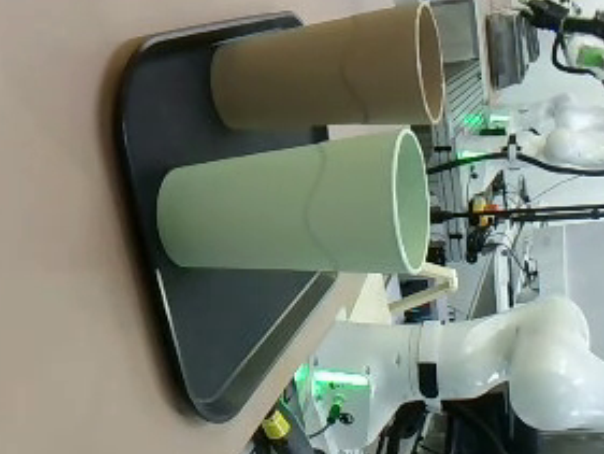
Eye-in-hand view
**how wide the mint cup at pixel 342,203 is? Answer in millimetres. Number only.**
69

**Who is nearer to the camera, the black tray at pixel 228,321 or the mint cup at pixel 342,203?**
mint cup

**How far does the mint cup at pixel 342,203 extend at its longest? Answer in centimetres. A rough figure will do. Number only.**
17

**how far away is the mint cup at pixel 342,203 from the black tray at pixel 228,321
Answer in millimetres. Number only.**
219

